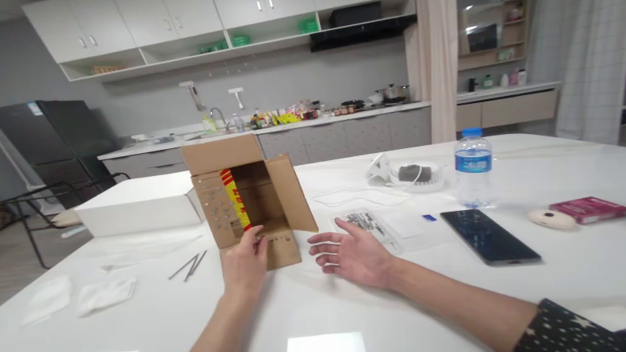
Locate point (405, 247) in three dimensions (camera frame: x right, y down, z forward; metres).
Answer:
(0.170, 0.175, 0.493)

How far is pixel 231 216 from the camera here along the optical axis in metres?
0.516

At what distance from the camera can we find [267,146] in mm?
2373

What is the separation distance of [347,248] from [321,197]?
0.321 metres

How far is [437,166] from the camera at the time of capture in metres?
0.701

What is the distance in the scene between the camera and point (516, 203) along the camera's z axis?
57.4cm

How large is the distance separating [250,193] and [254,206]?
46 millimetres

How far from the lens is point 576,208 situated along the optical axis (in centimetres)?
50.5

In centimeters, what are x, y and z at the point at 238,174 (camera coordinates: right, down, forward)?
(-19.7, -0.7, 64.6)

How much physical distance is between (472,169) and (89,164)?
3.591 meters

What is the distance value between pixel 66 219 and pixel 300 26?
272.4 cm

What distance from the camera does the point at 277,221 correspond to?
634 millimetres

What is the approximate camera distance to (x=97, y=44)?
200.1cm

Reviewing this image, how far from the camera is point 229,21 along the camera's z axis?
1945 mm

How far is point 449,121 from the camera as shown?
6.897 ft

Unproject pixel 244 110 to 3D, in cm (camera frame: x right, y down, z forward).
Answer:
(-76.2, -96.6, 265.3)

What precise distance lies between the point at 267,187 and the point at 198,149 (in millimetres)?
241

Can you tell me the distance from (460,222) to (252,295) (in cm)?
51.1
